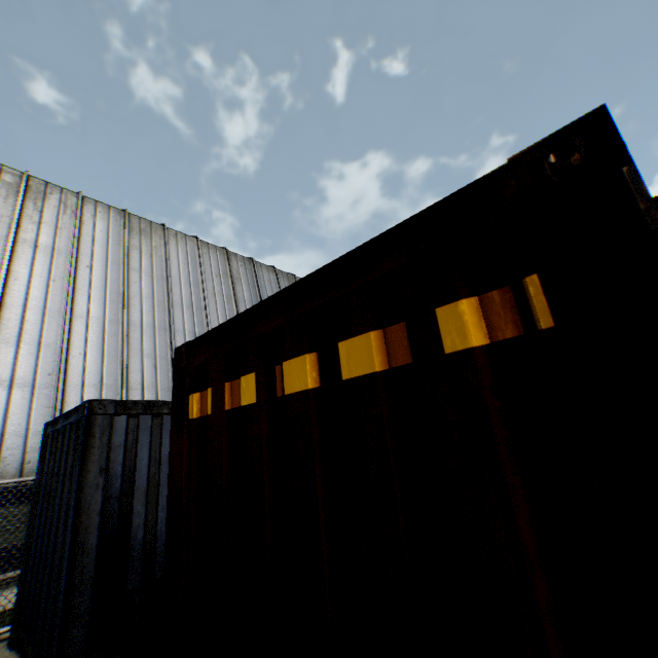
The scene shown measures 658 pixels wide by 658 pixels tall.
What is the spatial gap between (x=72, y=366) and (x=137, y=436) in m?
6.30

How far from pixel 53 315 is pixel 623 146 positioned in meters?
11.8

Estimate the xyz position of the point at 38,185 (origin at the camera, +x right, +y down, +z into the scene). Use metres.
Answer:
(-9.49, -4.69, 10.75)

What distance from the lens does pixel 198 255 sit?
14.3m

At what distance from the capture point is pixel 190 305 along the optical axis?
1263 cm

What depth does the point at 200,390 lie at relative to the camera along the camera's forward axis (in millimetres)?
2180

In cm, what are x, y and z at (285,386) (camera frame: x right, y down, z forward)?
(-21, 27, 158)

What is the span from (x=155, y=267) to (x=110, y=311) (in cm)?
272

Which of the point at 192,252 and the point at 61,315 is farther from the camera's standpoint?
the point at 192,252

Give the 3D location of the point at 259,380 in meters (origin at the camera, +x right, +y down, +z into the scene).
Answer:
(-0.36, 0.27, 1.72)

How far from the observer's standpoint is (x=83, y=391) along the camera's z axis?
872cm

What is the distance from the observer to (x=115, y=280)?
10977 millimetres

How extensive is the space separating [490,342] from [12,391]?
412 inches

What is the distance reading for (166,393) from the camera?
1024cm

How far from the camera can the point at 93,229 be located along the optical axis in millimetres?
11336

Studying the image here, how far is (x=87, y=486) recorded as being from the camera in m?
3.73

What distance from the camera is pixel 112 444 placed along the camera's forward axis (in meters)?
4.06

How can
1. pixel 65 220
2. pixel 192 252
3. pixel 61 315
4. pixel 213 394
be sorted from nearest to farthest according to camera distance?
pixel 213 394, pixel 61 315, pixel 65 220, pixel 192 252

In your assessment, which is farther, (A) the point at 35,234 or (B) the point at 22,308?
(A) the point at 35,234

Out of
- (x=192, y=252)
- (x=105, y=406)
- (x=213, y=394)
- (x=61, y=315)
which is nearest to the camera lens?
(x=213, y=394)

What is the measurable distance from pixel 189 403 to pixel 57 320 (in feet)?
31.5

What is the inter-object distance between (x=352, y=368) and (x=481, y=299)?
54 centimetres

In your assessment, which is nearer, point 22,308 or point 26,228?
point 22,308
